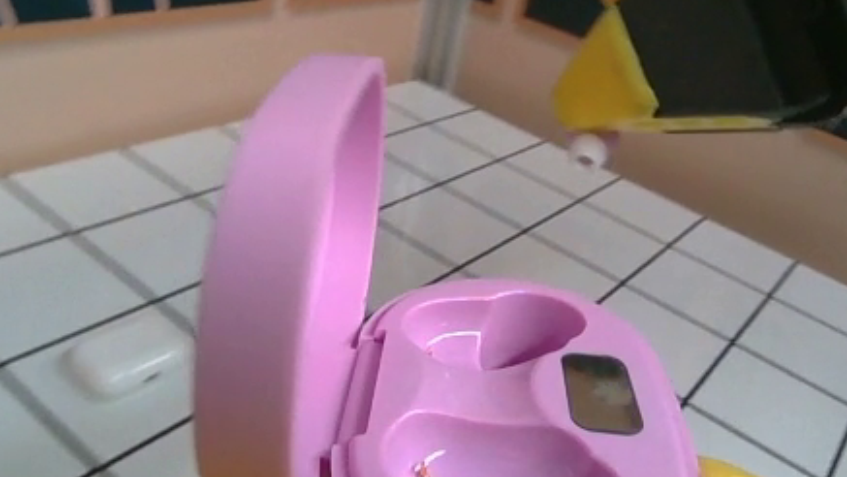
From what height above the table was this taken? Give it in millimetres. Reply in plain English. The lens's height over the table is 328 millimetres.
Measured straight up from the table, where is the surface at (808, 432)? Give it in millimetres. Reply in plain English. Relative to the table, the height of the surface at (808, 432) is 0 millimetres.
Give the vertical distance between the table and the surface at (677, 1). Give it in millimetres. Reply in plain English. Measured up from the table, the surface at (677, 1) is at 290 millimetres.
